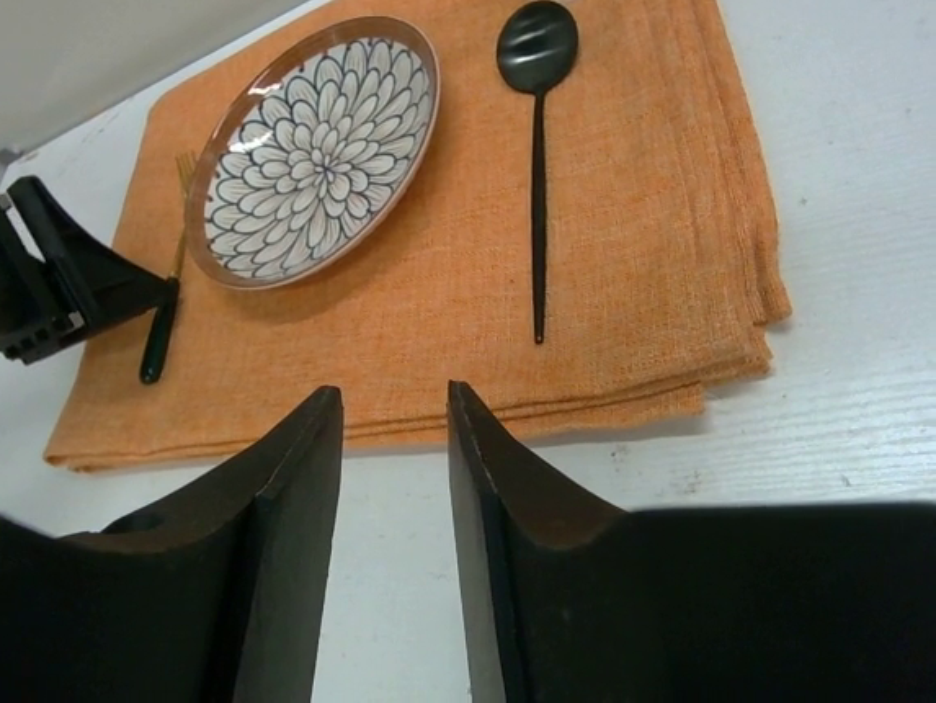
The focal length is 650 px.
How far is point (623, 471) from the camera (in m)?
0.27
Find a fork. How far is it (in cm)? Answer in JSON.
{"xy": [154, 358], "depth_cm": 44.4}
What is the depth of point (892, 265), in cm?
24.9
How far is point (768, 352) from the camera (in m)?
0.25
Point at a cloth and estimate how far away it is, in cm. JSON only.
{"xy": [665, 290], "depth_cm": 27.1}
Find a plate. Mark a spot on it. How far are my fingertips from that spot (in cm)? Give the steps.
Where the fingertips would meet: at (393, 399), depth ≈ 14.9 cm
Plate: at (317, 147), depth ≈ 44.9 cm
Forward = object depth - fingertip depth = 44.9 - 14.9 = 30.0 cm
Right of the fingertips ≈ -6.4 cm
Down from the fingertips ≈ -13.6 cm
Straight-line distance = √(forward² + right² + down²) = √(30.0² + (-6.4)² + (-13.6)²) = 33.6 cm
